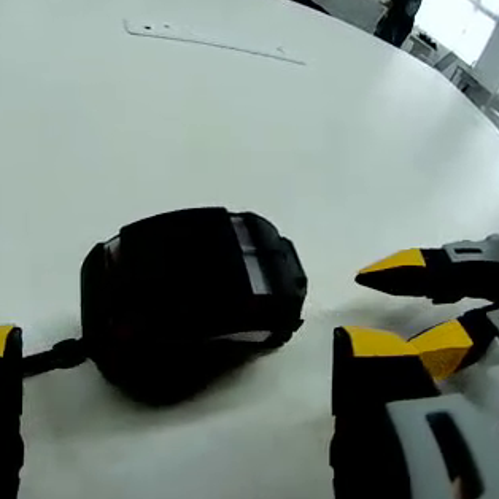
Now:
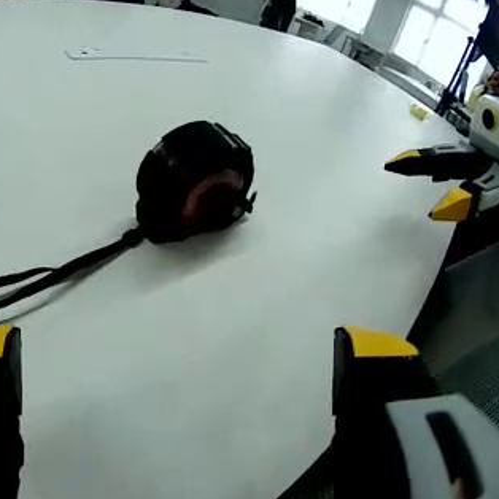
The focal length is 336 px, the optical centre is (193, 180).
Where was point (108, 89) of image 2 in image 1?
[154, 81]
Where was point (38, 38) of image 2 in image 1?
[101, 4]
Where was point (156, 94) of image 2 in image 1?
[218, 98]
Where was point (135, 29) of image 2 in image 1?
[227, 10]
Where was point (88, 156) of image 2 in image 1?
[72, 183]
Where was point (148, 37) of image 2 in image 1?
[239, 22]
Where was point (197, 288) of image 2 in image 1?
[138, 452]
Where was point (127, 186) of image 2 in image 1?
hidden
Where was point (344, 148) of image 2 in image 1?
[445, 220]
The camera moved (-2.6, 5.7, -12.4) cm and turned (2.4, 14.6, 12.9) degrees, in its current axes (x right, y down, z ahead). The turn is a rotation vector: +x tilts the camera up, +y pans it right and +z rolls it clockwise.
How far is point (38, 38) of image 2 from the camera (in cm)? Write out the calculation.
In image 1: (101, 4)
Lens distortion: too large to triangulate
Depth by eye ≈ 54.6 cm
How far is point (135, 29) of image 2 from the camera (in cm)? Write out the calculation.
In image 1: (227, 10)
Lens distortion: too large to triangulate
Depth by eye ≈ 75.9 cm
